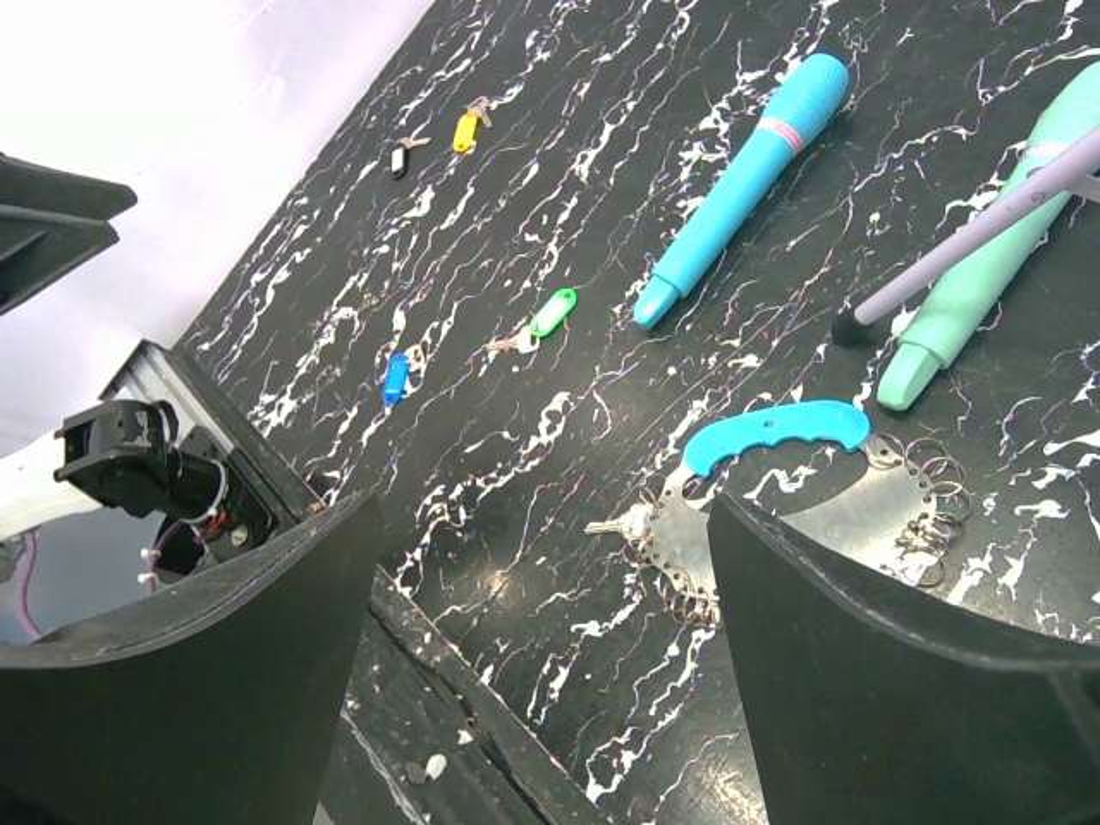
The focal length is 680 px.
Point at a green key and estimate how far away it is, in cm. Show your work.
Position in the image: (547, 318)
Endpoints: (532, 333), (575, 290)
Apparent size = √((575 - 532)² + (333 - 290)²) = 61 px
Real size ≈ 5.0 cm
Depth = focal length × real size / apparent size = 680 × 5.0 / 61 = 55.7 cm
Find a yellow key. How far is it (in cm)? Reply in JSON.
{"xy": [468, 124], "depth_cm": 71.4}
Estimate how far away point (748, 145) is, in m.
0.494
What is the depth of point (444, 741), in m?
0.469
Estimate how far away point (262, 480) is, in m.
0.662
